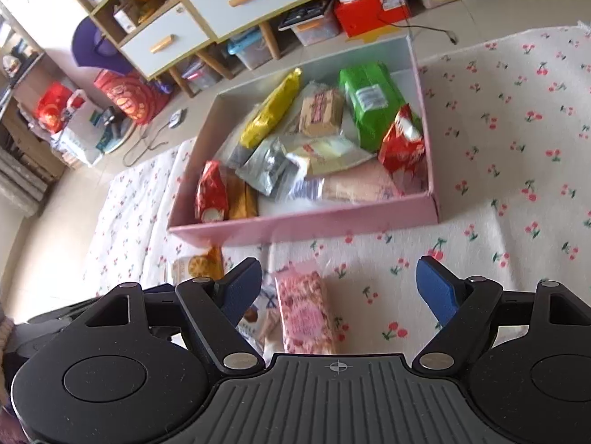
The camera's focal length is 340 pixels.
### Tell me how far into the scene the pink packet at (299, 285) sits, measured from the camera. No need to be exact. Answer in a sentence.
The camera sees the pink packet at (299, 285) at a depth of 235 mm.

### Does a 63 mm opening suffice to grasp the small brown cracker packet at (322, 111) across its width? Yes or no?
yes

